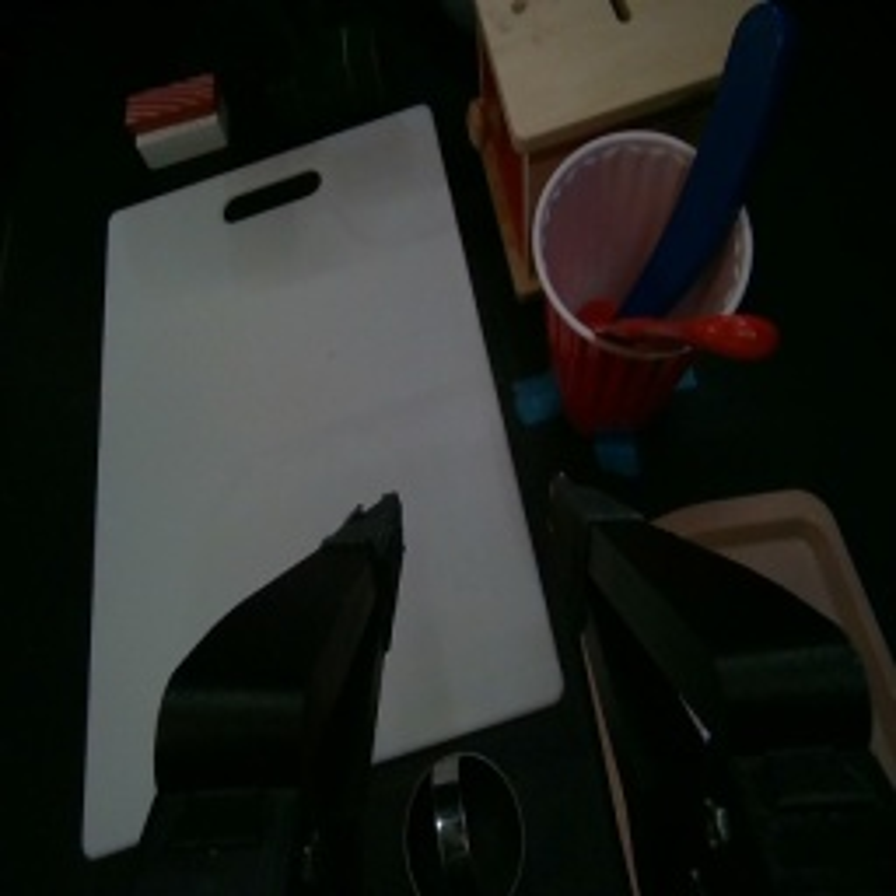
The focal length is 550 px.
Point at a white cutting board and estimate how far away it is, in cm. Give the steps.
Pixel: (281, 372)
Endpoints: (101, 518), (503, 424)
Apparent span = √((503 − 101)² + (518 − 424)²) = 413 px
Actual span ≈ 26.4 cm
Distance from the camera = focal length × actual span ÷ apparent span = 550 × 26.4 ÷ 413 = 35.2 cm
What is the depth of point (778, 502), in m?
0.30
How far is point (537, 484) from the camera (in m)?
0.33
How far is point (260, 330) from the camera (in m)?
0.39
